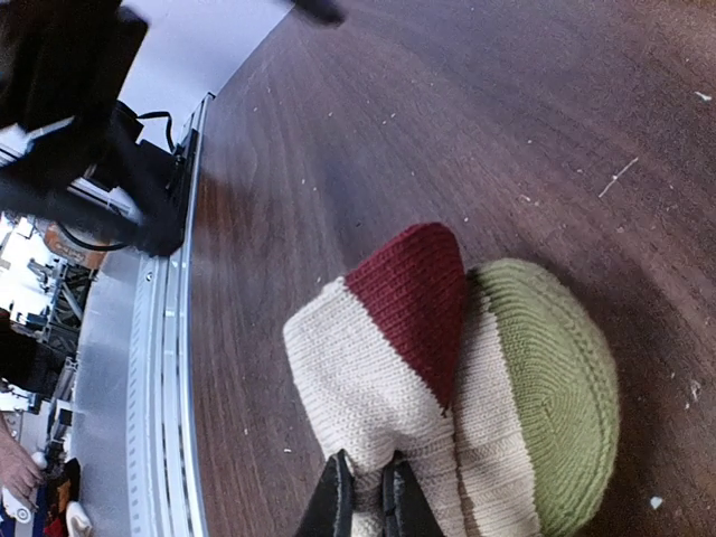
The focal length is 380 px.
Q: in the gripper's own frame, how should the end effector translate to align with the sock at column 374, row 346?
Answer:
Move the gripper 0.001 meters right and 0.039 meters up.
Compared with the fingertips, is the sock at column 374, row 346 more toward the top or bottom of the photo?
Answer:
The sock at column 374, row 346 is nearer the top of the photo than the fingertips.
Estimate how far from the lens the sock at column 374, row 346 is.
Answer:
Somewhere near 0.081 meters.
